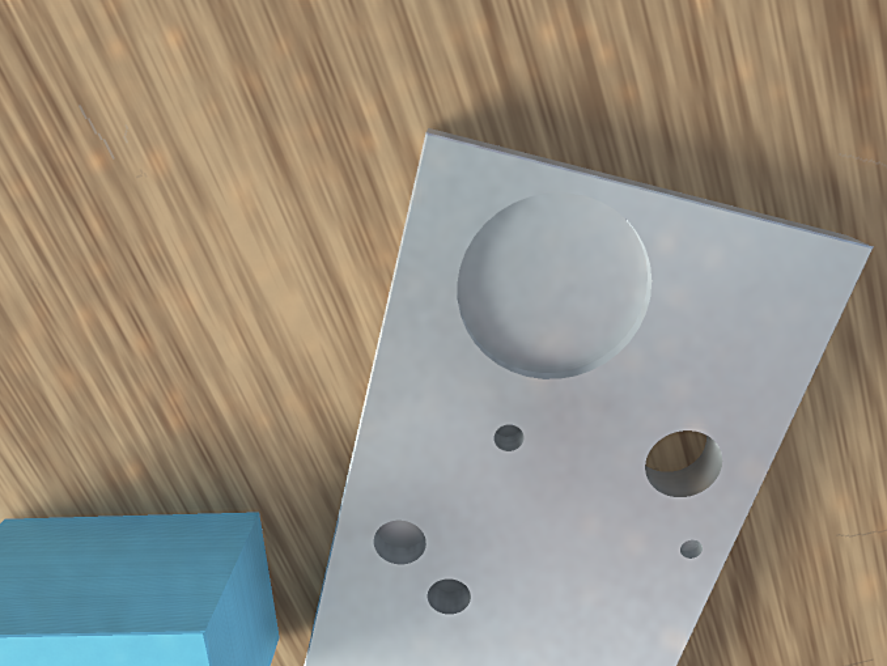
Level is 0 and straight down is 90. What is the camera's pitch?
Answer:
70°
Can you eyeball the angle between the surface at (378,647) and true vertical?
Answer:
90°
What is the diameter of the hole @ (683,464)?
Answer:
2.2 cm
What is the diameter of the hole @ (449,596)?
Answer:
1.4 cm
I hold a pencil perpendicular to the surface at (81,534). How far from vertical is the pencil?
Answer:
90°
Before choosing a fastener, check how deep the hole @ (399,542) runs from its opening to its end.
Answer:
0.8 cm
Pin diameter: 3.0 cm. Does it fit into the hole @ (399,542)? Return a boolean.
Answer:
False
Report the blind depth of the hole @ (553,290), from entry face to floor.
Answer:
0.5 cm
